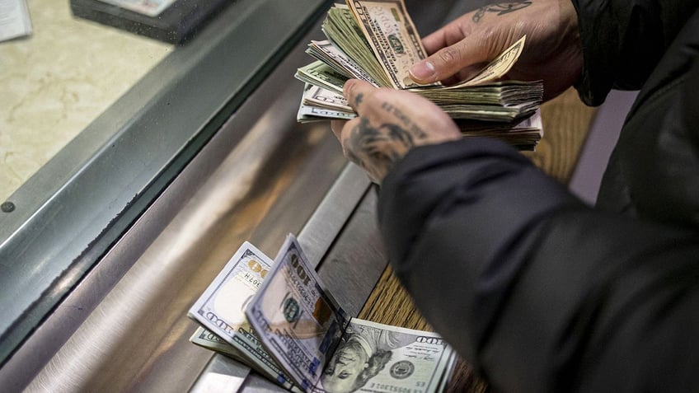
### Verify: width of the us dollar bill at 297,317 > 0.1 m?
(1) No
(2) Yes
1

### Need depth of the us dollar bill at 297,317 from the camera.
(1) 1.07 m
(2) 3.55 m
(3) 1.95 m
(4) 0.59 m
4

